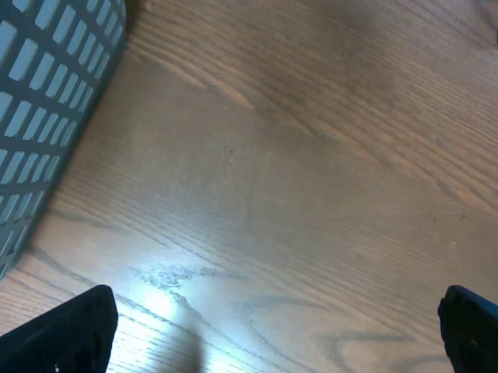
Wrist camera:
Prompt: Which way is the grey slatted basket near x=31, y=51, left or right of the gripper jaws?
Response: left

Prompt: Estimate the vertical offset, in the end effector's frame, from the end-effector axis to the grey slatted basket near x=31, y=51. Measure in meters. Number only. Count up as positive.
Response: +0.057

Prompt: How far should the end effector advance along its axis to be level with the grey slatted basket near x=31, y=51 in meters? Number only.
Response: 0.159

